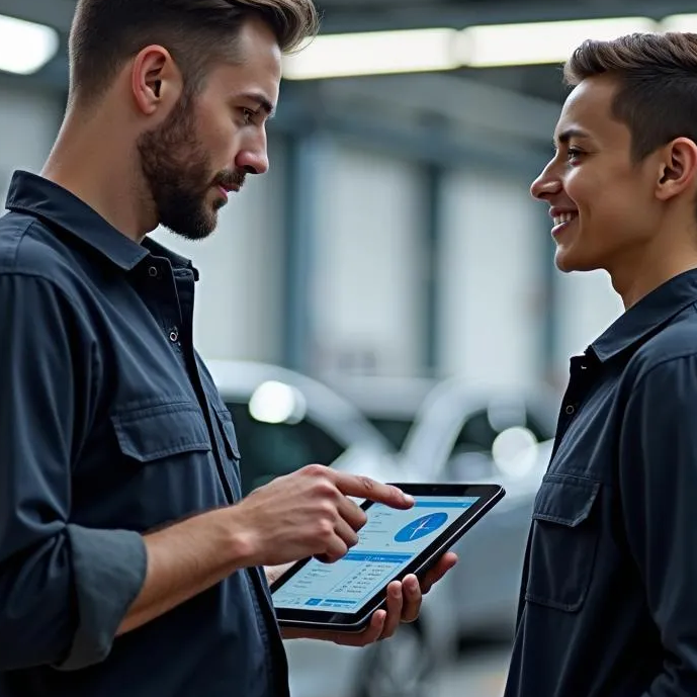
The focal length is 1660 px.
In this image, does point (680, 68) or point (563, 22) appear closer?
point (680, 68)

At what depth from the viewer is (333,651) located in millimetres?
5904

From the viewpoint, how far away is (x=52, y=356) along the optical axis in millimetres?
1862

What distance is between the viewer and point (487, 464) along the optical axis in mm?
8241

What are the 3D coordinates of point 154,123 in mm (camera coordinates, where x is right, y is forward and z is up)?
(-241, 2073, 279)

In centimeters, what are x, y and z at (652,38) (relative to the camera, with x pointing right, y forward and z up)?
(40, 216, 40)

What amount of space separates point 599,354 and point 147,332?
57cm

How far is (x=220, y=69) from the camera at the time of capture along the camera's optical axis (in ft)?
6.87

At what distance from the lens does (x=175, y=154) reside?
2092 millimetres

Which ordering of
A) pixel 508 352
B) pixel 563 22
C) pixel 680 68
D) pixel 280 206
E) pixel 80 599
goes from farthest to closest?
pixel 508 352 > pixel 280 206 > pixel 563 22 > pixel 680 68 > pixel 80 599

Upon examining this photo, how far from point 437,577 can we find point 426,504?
16 cm

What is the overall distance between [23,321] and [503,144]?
1874cm

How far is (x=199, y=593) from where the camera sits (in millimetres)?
1977

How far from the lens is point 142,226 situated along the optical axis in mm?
2129

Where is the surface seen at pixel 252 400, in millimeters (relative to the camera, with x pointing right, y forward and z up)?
(-383, 6636, -206)

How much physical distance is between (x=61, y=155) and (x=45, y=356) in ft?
1.18

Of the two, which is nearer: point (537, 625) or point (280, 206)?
point (537, 625)

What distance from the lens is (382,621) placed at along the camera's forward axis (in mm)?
2292

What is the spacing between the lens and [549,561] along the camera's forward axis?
6.72 feet

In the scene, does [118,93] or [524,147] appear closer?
[118,93]

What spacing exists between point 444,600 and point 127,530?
509cm

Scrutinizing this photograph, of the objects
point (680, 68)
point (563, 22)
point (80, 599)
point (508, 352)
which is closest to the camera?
point (80, 599)

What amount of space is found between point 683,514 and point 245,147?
2.44ft
